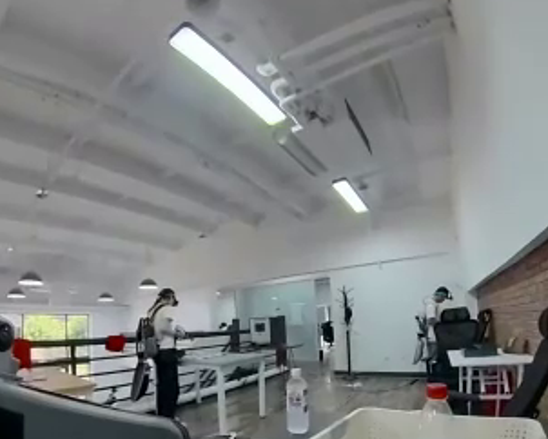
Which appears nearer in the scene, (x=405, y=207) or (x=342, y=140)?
(x=342, y=140)

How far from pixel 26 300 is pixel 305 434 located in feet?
21.670

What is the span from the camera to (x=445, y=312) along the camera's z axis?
9.728 feet

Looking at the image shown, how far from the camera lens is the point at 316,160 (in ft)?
10.280

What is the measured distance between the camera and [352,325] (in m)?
4.962

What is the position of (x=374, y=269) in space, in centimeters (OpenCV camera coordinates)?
(193.5, 88.0, 513.2)

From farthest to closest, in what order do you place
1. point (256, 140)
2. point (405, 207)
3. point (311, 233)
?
1. point (311, 233)
2. point (405, 207)
3. point (256, 140)

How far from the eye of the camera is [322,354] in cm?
507.6

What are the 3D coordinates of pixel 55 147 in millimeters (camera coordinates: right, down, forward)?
(-2821, -1148, 3097)

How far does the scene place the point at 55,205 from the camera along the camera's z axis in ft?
14.317

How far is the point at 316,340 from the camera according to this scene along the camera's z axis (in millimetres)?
5203

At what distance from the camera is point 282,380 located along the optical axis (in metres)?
4.642

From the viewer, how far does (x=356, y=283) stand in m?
5.202

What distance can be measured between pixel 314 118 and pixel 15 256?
6.712 m

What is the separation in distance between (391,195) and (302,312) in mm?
2867

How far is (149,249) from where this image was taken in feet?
19.794

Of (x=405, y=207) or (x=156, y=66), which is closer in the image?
(x=156, y=66)

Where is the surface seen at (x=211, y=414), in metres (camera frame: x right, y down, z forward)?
(-0.757, 2.444, 2.802)

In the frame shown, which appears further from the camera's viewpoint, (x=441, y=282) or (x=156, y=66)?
(x=441, y=282)

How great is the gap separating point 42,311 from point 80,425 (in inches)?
263.64

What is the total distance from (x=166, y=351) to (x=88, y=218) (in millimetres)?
3979

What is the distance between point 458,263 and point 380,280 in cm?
141.0

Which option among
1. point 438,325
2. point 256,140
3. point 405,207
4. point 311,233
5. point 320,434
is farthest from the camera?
point 311,233
